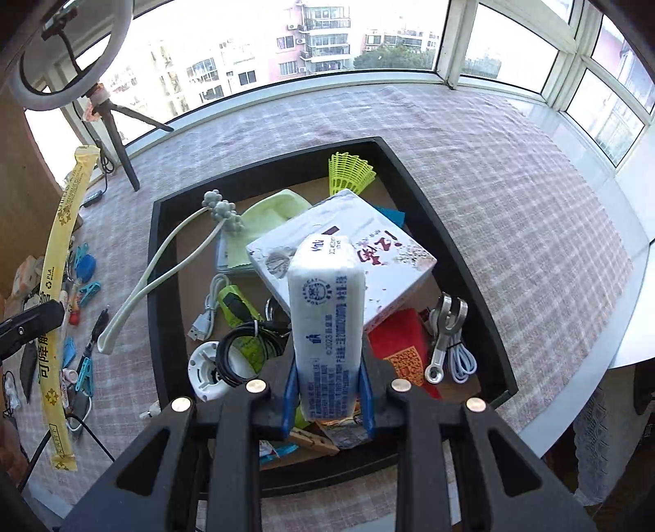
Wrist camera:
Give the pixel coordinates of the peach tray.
not visible

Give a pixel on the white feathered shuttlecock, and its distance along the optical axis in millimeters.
white feathered shuttlecock not found

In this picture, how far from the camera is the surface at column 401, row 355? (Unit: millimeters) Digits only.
192

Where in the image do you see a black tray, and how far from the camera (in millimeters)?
column 164, row 287, 232mm

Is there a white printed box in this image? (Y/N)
Y

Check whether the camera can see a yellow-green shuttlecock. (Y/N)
Y

